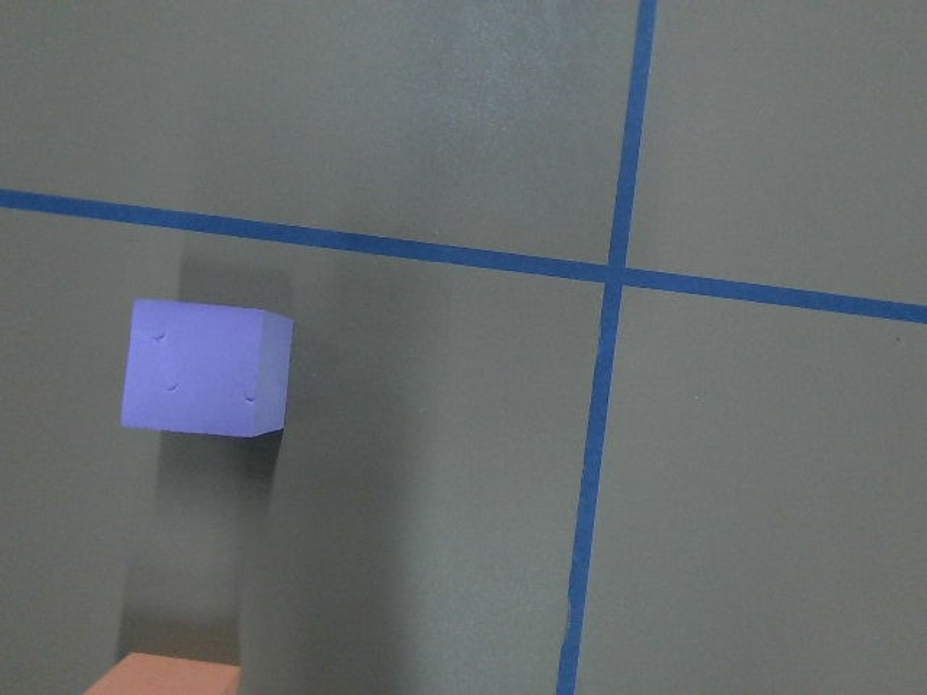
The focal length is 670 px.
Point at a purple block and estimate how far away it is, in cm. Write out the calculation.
Position in the image: (207, 369)
Opposite edges: (127, 362), (288, 376)
Size in the image = √((288 - 127)² + (376 - 362)²) = 162 px
Real size ≈ 7.9 cm
Distance from the camera = focal length · real size / size in the image = 670 · 7.9 / 162 = 32.7 cm
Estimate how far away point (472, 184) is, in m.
0.378
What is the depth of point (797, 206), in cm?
38.3
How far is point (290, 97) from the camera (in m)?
0.377
